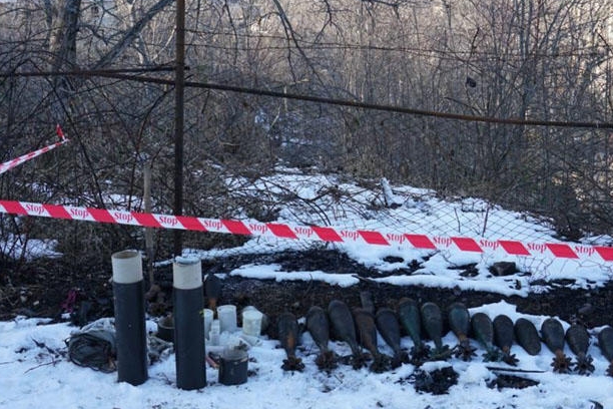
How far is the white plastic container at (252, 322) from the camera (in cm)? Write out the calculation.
Edge pixels: (252, 306), (252, 337)
Real size ~ 20.5 cm
Size in pixels = 337 - 306 = 31 px
Focal length ~ 740 px
Distance from the camera = focal length * real size / size in pixels = 740 * 20.5 / 31 = 489.4 cm
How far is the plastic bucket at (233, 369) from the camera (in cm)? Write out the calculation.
Edge pixels: (233, 349), (233, 385)
Real size ~ 20.7 cm
Size in pixels = 385 - 349 = 36 px
Distance from the camera = focal length * real size / size in pixels = 740 * 20.7 / 36 = 425.5 cm
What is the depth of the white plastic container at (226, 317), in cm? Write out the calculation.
Edge pixels: (227, 304), (227, 332)
Real size ~ 18.5 cm
Size in pixels = 332 - 304 = 28 px
Distance from the camera = focal length * real size / size in pixels = 740 * 18.5 / 28 = 488.9 cm
